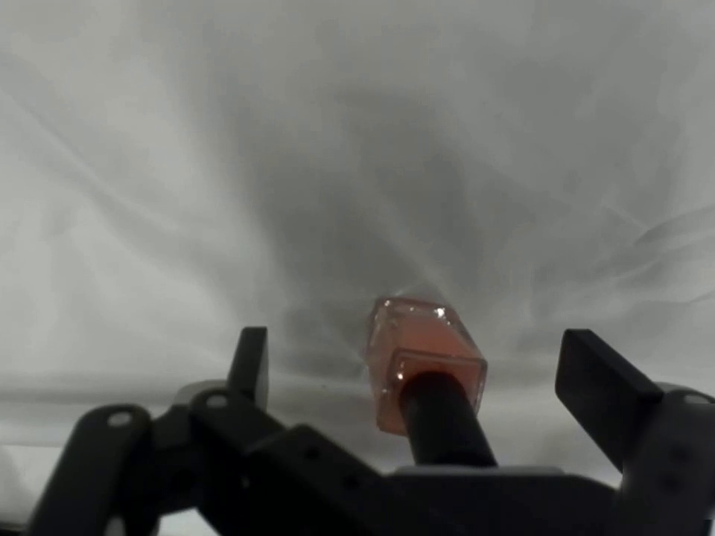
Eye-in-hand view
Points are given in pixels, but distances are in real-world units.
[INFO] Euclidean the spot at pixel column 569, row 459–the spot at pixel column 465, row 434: 3.9 inches
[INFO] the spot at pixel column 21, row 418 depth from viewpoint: 7.5 inches
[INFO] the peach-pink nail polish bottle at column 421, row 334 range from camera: 6.5 inches
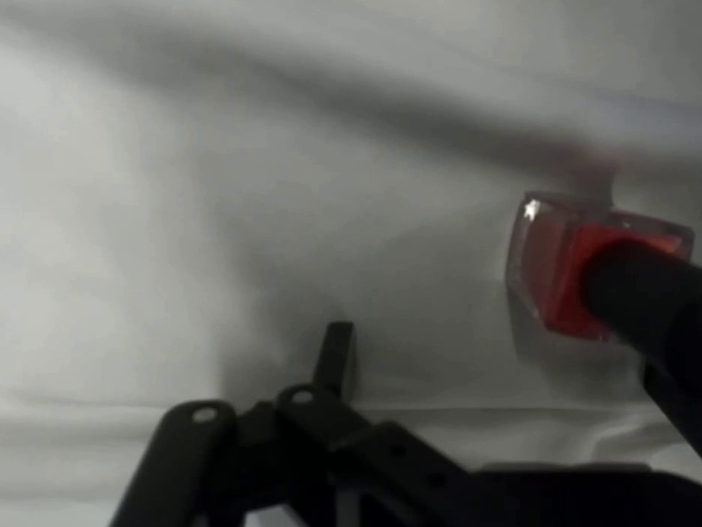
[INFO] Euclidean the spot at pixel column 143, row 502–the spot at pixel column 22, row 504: 4.7 inches
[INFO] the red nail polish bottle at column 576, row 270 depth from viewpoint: 4.2 inches
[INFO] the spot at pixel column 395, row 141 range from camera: 5.7 inches
